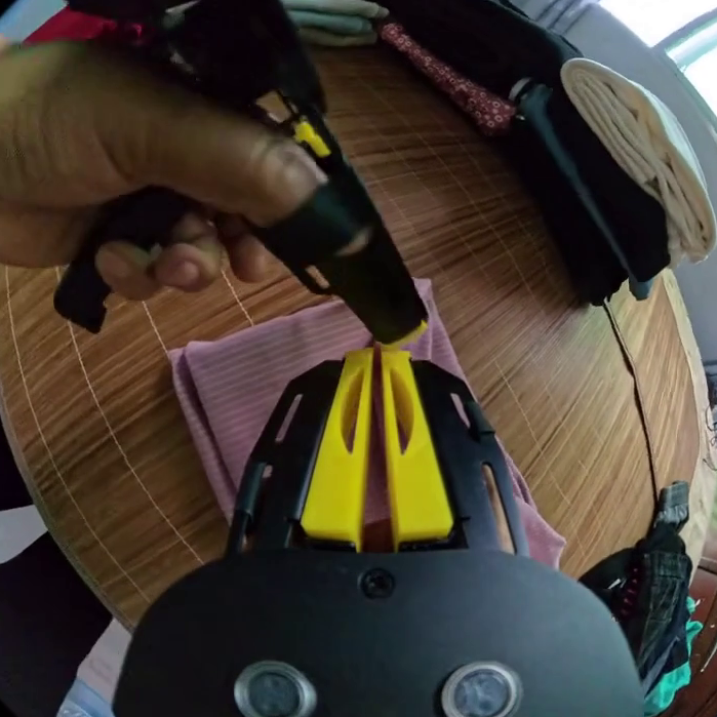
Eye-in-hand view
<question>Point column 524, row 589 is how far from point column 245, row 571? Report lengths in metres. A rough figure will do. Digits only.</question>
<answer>0.06</answer>
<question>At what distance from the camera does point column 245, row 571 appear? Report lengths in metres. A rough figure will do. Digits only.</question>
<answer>0.05</answer>
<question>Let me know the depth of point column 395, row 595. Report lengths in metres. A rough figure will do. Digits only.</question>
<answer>0.04</answer>
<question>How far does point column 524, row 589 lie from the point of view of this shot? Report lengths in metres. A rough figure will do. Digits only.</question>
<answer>0.04</answer>
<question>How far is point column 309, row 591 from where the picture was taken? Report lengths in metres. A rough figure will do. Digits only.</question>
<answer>0.04</answer>
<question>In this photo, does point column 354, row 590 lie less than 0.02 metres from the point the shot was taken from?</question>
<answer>No.</answer>
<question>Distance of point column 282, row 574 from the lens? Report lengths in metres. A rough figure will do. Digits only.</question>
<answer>0.05</answer>
